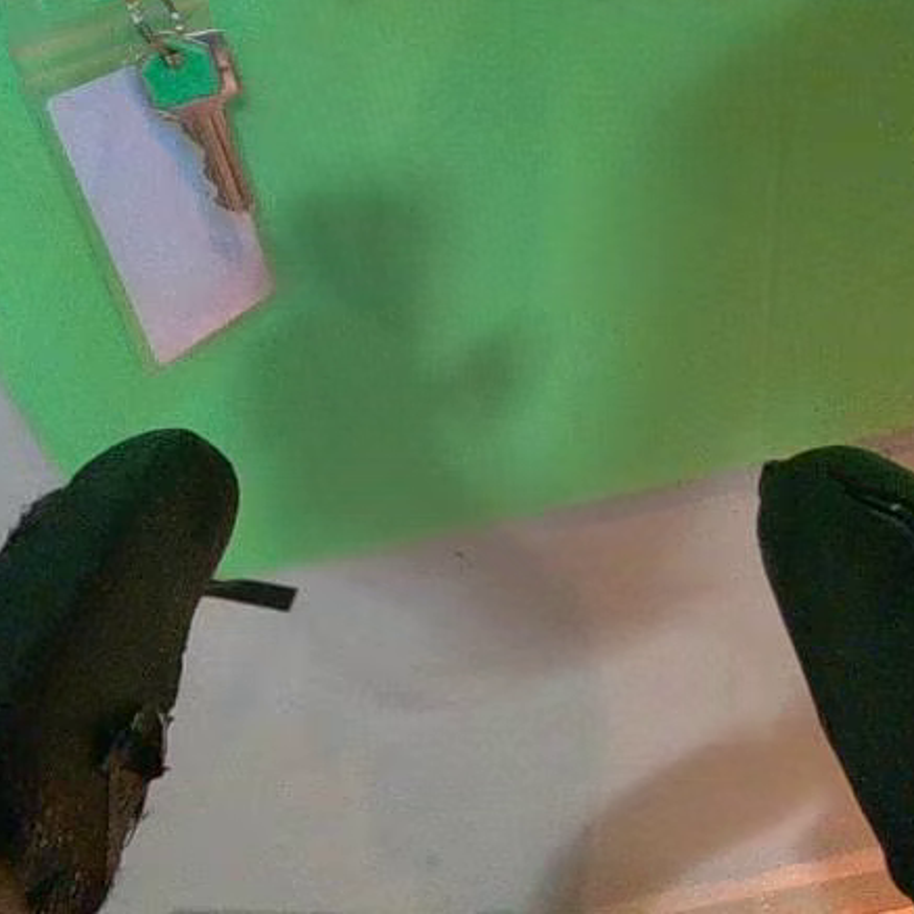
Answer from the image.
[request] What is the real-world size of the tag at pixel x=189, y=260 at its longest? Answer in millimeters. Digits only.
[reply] 79
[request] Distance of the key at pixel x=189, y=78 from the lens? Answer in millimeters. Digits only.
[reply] 229
